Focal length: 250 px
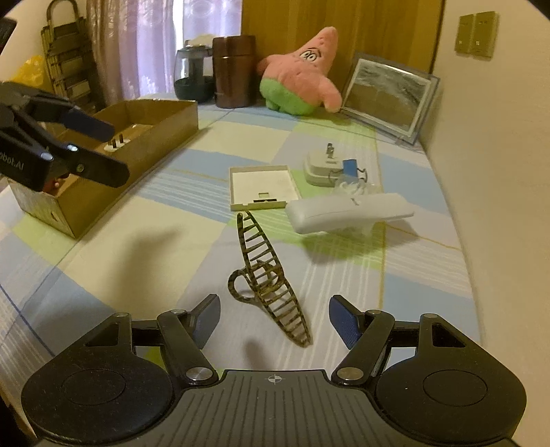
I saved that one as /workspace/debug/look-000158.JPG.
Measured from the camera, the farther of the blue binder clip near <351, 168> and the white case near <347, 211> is the blue binder clip.
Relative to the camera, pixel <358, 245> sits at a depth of 261mm.
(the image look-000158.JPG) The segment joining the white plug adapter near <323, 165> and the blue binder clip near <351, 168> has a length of 37mm.
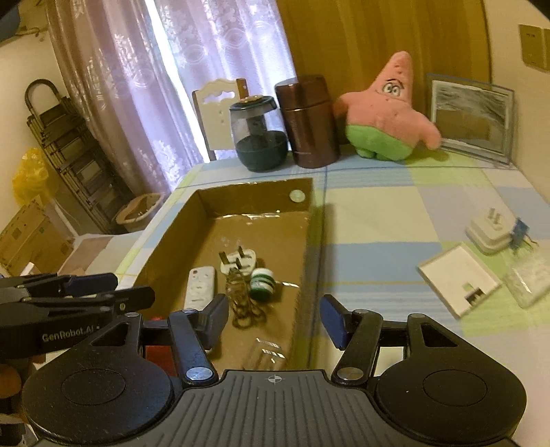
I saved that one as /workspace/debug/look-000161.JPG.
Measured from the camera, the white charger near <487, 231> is 254mm away.
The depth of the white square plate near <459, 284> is 245mm.
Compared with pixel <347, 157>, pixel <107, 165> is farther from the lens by 1270mm.
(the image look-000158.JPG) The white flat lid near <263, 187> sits 324mm from the camera.
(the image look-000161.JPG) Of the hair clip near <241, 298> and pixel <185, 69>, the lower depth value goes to the hair clip near <241, 298>.
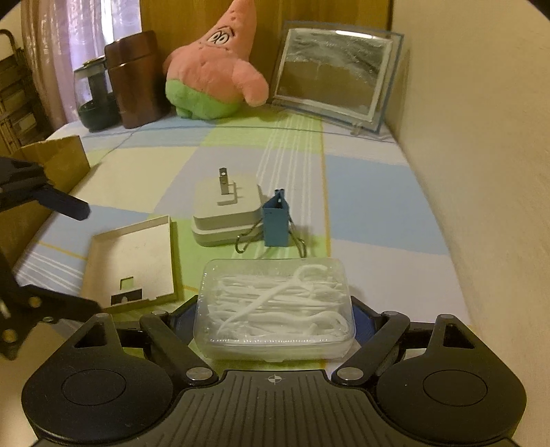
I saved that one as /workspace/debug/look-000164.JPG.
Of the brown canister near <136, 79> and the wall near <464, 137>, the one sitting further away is the brown canister.
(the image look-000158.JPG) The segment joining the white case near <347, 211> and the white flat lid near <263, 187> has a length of 131mm.
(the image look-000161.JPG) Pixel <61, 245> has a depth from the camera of 1075mm.
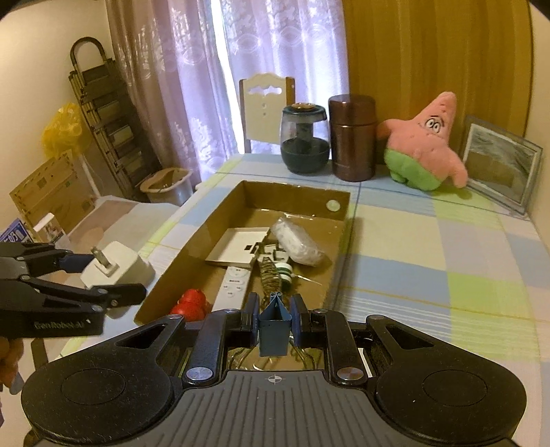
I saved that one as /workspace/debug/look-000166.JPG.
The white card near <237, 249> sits 415mm from the camera.
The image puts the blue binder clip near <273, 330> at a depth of 108mm.
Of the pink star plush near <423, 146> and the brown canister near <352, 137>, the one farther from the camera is the brown canister.
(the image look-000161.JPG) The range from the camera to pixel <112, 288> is 199mm.
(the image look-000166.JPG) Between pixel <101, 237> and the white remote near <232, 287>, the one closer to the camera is the white remote near <232, 287>.
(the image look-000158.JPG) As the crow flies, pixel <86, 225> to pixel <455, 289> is 435mm.
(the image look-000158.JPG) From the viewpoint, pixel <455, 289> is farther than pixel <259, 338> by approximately 37mm.
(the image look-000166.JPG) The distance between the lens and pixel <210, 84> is 1412mm.
